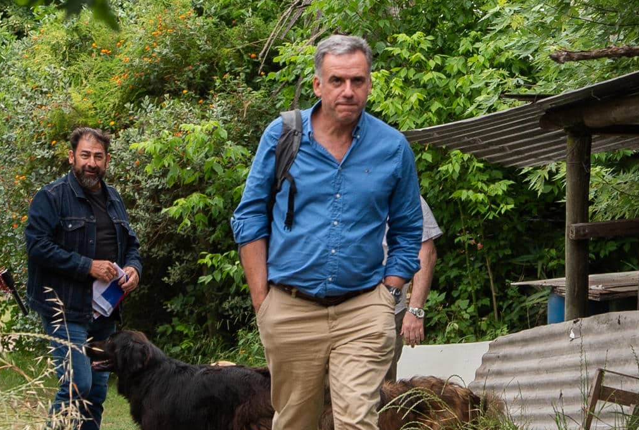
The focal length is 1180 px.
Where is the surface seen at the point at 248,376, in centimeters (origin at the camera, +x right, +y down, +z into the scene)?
(-42, 94, 689)

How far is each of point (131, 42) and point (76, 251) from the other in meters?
10.3

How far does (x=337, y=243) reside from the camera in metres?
5.07

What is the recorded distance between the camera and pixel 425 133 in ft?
32.5

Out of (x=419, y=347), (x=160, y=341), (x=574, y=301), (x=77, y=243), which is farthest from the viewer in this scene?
(x=160, y=341)

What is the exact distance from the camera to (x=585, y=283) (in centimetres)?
905

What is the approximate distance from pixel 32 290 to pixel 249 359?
7.70m

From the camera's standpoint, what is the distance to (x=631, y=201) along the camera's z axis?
1319 centimetres

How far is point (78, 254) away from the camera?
6.56 meters

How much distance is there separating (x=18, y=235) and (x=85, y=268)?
9.77m

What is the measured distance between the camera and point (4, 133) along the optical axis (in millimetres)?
17134

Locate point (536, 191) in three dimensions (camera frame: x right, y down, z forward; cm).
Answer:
(256, -27, 1408)

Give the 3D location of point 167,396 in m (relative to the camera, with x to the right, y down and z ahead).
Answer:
(-0.89, 1.06, 6.88)

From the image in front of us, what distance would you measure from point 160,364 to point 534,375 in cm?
279

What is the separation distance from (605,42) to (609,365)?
4.74 m

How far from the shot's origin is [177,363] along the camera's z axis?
7.24 metres

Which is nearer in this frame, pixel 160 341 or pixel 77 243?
pixel 77 243

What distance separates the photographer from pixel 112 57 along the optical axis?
57.4 ft

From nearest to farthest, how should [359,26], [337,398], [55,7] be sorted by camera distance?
[55,7] < [337,398] < [359,26]

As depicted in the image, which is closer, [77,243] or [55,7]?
[55,7]

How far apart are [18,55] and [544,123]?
13.0 metres

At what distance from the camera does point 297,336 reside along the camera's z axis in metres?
5.11
